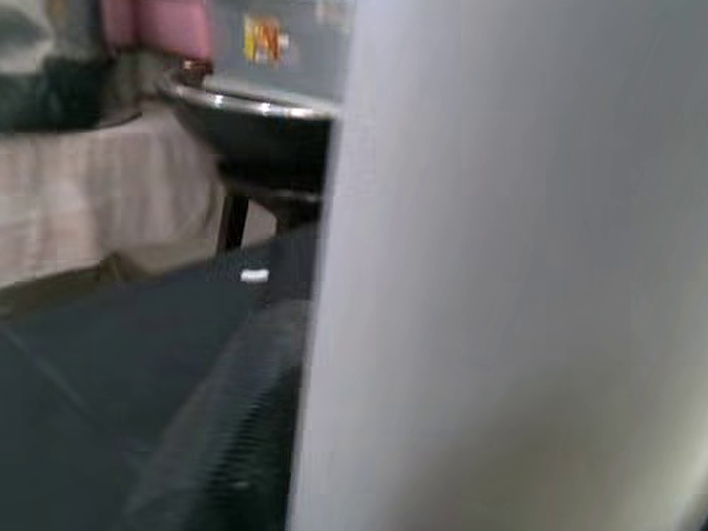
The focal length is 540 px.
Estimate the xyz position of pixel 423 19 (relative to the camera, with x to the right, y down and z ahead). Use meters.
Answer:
(0.009, -0.032, 0.069)

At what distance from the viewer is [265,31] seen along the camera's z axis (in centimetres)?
73.0

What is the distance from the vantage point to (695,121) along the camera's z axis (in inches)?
2.56

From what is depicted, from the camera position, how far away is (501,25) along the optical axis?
6.3cm

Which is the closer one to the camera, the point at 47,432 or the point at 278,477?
the point at 278,477

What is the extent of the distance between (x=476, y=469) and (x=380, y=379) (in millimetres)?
16

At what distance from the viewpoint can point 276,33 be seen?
2.354 ft

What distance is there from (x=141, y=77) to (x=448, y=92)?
1.01 meters

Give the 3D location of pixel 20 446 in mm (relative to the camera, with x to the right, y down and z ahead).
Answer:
(-156, 85, 261)

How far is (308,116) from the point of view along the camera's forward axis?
693mm

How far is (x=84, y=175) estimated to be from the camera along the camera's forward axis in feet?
2.76

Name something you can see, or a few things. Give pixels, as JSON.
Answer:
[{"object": "leg", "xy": [509, 262]}]

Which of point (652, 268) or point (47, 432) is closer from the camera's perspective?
point (652, 268)

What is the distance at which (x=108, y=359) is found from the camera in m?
0.33

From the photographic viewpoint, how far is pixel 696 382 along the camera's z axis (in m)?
0.07

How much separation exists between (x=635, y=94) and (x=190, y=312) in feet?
1.18

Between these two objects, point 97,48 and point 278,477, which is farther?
point 97,48

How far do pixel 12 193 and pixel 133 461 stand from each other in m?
0.67
